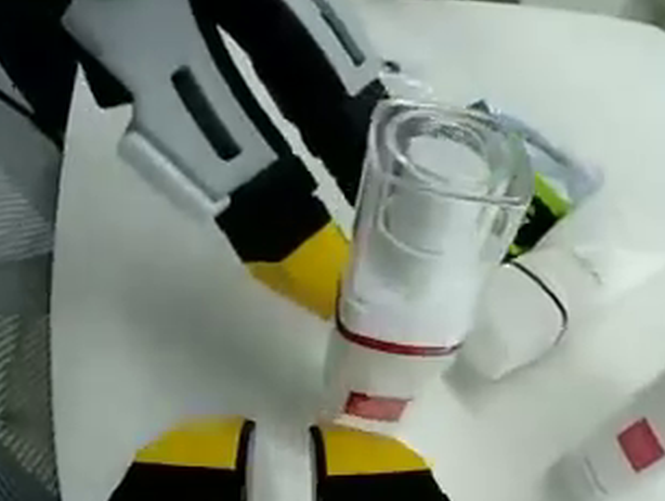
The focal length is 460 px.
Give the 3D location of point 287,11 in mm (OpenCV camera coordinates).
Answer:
(-12, -71, 124)

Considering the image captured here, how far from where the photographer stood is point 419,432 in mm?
163

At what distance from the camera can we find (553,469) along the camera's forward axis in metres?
0.153

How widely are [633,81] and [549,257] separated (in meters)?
0.450

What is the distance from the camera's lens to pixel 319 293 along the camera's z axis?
0.414 feet

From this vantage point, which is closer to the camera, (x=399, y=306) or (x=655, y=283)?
(x=399, y=306)

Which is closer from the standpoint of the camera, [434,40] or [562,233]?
[562,233]

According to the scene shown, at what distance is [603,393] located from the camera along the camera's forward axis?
17.7 cm

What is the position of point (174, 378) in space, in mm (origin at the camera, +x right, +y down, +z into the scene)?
(-61, 51, 169)

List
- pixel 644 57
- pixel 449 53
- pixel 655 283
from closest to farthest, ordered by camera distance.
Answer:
pixel 655 283
pixel 449 53
pixel 644 57

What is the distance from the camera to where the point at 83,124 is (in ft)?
0.949

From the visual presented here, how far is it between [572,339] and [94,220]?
0.826 feet

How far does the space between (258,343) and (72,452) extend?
87 millimetres

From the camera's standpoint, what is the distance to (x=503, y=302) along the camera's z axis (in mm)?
175

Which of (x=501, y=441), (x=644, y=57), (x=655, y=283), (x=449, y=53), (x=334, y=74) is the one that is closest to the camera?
(x=334, y=74)

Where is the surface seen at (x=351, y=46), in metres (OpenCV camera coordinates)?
(0.007, -0.065, 0.137)

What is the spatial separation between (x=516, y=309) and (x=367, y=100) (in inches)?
3.92

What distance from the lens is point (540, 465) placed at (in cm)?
15.4

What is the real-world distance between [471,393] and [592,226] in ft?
0.481

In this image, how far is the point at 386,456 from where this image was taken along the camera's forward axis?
0.301 ft

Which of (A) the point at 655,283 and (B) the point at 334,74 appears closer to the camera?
(B) the point at 334,74

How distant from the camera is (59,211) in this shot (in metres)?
0.225

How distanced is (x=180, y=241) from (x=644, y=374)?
0.242 meters
